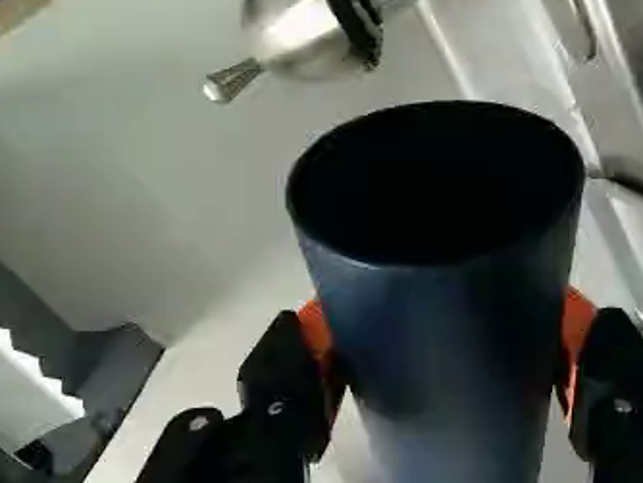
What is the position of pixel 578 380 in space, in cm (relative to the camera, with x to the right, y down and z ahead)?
(7.3, 4.1, 12.2)

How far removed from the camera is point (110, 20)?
0.46 m

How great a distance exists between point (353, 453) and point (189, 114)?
470 millimetres

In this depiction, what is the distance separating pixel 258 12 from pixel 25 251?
0.47 metres

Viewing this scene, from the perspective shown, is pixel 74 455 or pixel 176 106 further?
pixel 176 106

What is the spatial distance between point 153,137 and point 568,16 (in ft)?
1.30

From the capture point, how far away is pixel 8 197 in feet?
1.74

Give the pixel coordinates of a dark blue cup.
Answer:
[449,405]

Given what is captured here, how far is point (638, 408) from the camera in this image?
10.7 cm

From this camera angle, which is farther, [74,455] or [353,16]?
[74,455]

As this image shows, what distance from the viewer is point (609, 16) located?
0.29 m

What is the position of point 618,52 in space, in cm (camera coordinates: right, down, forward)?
(22.2, -14.4, 29.9)

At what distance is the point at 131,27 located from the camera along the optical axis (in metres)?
0.46

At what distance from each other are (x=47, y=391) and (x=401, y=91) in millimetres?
373

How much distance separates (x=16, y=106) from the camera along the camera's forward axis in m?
0.49

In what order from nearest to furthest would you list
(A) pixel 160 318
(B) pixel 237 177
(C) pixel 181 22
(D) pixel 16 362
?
1. (D) pixel 16 362
2. (C) pixel 181 22
3. (B) pixel 237 177
4. (A) pixel 160 318

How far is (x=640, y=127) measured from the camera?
1.064 ft

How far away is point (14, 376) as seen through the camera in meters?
0.37
